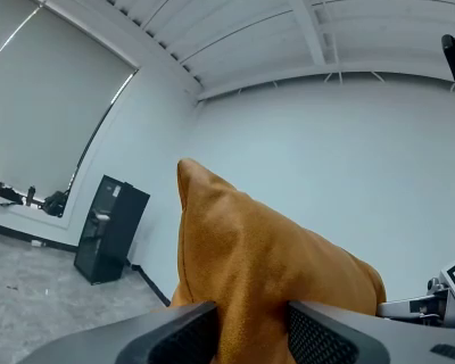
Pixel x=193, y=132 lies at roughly 2.5 m from the camera.
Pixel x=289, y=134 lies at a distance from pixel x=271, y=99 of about 0.6 m.
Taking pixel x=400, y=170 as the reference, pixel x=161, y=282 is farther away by 0.8 m.
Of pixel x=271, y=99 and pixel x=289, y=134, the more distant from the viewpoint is pixel x=271, y=99.
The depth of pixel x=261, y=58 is 1.8 m.
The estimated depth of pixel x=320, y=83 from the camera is 1.5 m.
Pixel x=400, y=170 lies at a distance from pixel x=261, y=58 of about 1.8 m.
